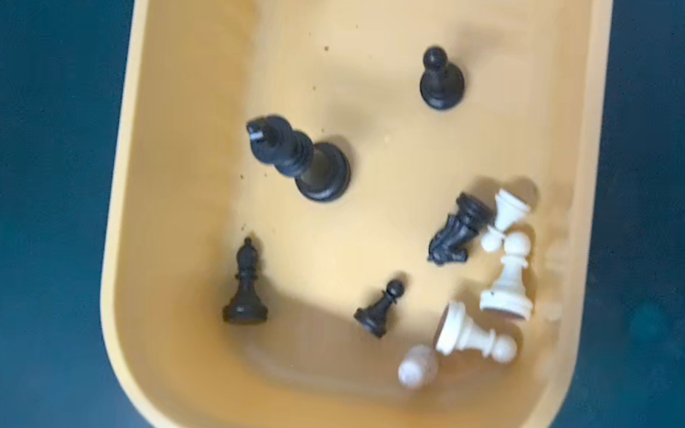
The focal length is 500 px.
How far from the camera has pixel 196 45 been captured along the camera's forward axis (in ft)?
0.734

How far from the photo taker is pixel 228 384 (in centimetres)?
20.7

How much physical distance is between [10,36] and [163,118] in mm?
176

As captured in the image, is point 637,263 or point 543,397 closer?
point 543,397

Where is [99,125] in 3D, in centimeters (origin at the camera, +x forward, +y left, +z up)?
(29.4, 13.0, 4.2)

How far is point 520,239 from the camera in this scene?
20.2cm

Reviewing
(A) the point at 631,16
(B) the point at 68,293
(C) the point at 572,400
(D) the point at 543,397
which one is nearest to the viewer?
(D) the point at 543,397

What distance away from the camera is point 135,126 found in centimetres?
19.6

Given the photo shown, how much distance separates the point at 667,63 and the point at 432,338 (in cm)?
14.9

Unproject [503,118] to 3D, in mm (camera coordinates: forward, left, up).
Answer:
(223, -72, 38)

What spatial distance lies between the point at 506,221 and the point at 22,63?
284 millimetres

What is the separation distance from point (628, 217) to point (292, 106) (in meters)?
0.160

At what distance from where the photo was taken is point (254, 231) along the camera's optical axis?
0.247 meters

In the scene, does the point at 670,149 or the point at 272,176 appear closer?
the point at 670,149

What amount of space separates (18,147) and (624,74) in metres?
0.317

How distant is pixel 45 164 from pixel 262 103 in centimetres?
13.5

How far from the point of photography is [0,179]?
30.7 centimetres

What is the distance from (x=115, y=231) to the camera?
0.191 meters

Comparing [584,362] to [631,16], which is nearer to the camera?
[584,362]

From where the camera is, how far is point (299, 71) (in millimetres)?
253

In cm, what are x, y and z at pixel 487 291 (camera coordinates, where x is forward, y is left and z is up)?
(19.6, -5.9, -3.0)

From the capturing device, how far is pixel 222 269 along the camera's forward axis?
0.238m

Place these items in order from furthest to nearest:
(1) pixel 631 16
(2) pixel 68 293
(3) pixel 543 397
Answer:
(2) pixel 68 293 → (1) pixel 631 16 → (3) pixel 543 397
